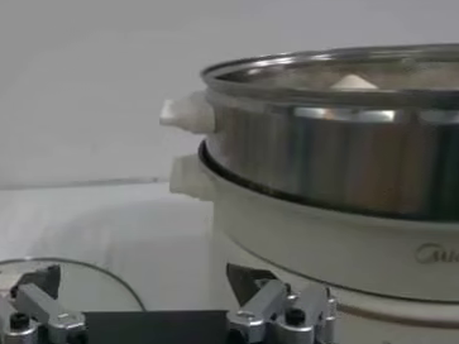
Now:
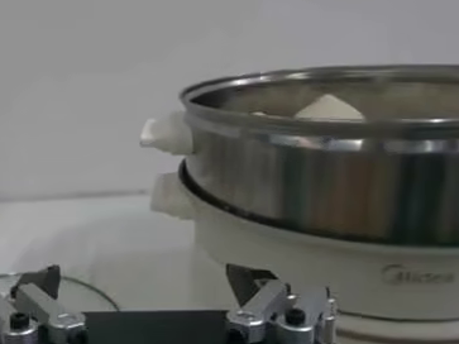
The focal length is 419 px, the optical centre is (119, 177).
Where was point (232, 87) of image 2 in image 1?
[254, 68]
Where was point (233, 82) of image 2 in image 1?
[255, 63]
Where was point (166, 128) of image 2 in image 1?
[186, 107]
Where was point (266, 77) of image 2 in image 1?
[289, 58]
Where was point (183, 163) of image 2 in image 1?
[203, 144]
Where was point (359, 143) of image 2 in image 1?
[391, 114]
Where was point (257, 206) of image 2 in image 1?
[283, 184]
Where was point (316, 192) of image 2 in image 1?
[347, 167]
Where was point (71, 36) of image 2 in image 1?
[85, 19]
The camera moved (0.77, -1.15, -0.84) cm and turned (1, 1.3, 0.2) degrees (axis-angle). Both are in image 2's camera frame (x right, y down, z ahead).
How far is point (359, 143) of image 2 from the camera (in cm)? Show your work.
Same point in image 1: (391, 114)
Lens distortion: small
With the camera's turn undone = (391, 114) rotated by (-1, -1.3, -0.2) degrees = (377, 121)
Shift in y = 121 - 143 = -22 px
Pixels from centre = 121 - 177 = -56 px
Depth = (focal length · move down - pixels from centre · move ahead) / shift = (419 · (-1.15) - (-56) · (-0.84)) / (-22) = (-481.85 - 47.04) / (-22) = -528.89 / (-22) = 24.0 cm
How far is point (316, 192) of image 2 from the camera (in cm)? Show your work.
Same point in image 1: (347, 167)
Lens distortion: small
With the camera's turn undone = (347, 167) rotated by (-1, -1.3, -0.2) degrees = (335, 174)
Shift in x = 335 - 316 = 19 px
Pixels from centre = 335 - 119 = 216 px
Depth = (focal length · move right - pixels from centre · move ahead) / shift = (419 · 0.77 - 216 · (-0.84)) / 19 = (322.63 - (-181.44)) / 19 = 504.07 / 19 = 26.5 cm
